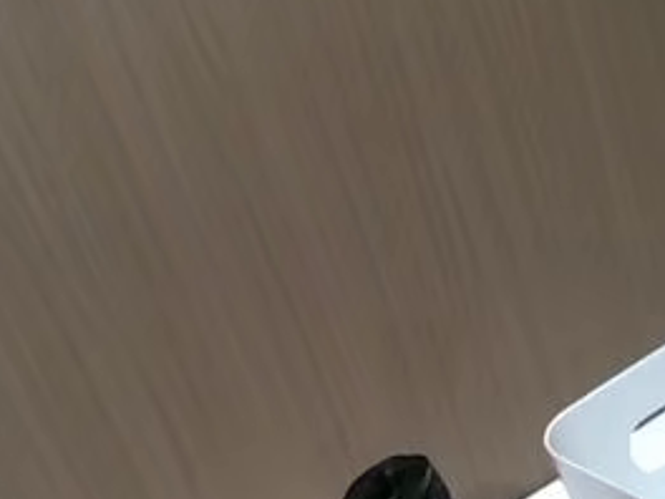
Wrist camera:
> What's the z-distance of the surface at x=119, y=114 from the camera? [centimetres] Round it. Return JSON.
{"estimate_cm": 52}
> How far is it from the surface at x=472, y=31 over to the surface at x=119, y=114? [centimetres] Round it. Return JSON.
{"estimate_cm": 21}
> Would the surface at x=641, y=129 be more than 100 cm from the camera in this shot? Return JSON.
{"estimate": false}
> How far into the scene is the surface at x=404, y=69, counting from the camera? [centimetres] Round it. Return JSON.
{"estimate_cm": 57}
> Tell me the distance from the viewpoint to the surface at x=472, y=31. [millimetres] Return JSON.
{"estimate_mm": 581}
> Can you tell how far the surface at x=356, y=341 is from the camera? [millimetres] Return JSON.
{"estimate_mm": 583}
